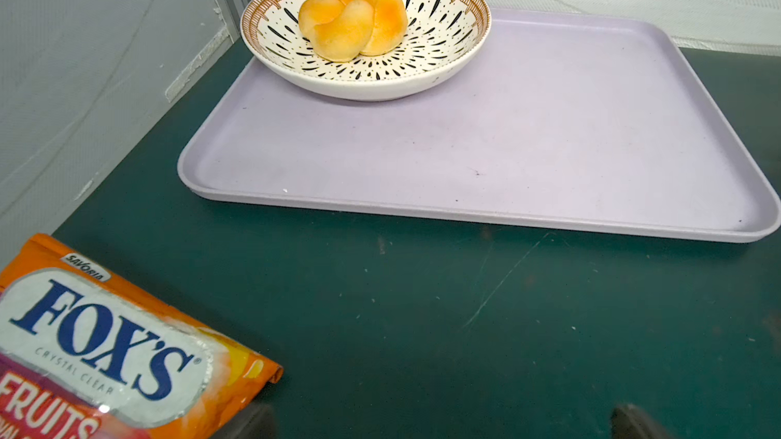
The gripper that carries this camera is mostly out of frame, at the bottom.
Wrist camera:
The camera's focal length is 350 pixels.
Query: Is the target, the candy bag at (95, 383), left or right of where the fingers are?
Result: Left.
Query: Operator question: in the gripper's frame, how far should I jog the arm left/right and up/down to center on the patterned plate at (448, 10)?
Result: Right by 7 mm, up by 112 mm.
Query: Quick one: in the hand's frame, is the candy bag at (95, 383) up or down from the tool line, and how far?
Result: Down by 24 mm.
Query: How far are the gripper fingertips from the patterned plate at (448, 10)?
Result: 341 mm.
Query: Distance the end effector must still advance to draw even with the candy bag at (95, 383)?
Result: 33 mm.
